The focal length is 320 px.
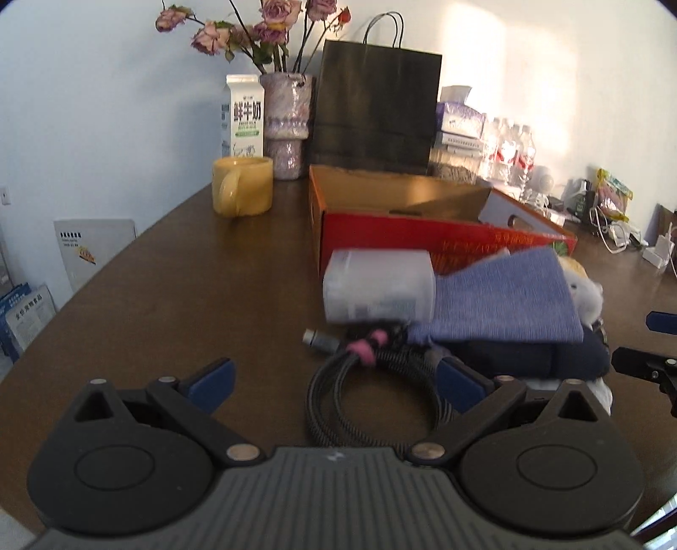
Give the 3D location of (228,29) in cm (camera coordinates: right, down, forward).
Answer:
(-20.5, -48.1, 42.8)

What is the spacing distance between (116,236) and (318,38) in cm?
84.4

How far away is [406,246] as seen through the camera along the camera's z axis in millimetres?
293

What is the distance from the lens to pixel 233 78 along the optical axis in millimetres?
513

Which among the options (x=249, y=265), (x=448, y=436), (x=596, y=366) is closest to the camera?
(x=448, y=436)

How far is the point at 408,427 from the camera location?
17.4 cm

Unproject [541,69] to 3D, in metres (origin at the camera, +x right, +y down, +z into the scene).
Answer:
(0.565, -0.586, 0.578)

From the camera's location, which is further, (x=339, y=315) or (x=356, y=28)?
(x=356, y=28)

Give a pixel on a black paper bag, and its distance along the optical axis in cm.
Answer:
[377,110], 59.1 cm

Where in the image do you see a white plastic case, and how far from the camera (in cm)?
[379, 292], 22.8 cm

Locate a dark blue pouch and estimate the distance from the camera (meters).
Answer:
(529,360), 0.186 meters

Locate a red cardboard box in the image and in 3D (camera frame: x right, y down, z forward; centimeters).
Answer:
(423, 237), at (8.3, -4.3, 28.9)

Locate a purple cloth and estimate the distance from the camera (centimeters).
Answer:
(504,305), 22.1 centimeters

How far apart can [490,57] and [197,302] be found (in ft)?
2.80

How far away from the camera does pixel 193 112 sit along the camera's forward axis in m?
0.68

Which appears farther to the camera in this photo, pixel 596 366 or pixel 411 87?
pixel 411 87

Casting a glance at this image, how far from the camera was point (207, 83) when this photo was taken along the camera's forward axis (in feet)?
2.10

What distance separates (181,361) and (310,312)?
4.50 inches

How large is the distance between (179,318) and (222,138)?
0.49 metres

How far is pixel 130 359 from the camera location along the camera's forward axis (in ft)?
0.63

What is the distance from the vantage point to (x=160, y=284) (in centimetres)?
28.0

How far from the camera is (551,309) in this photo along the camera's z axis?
0.20 metres

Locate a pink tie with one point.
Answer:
[363,351]
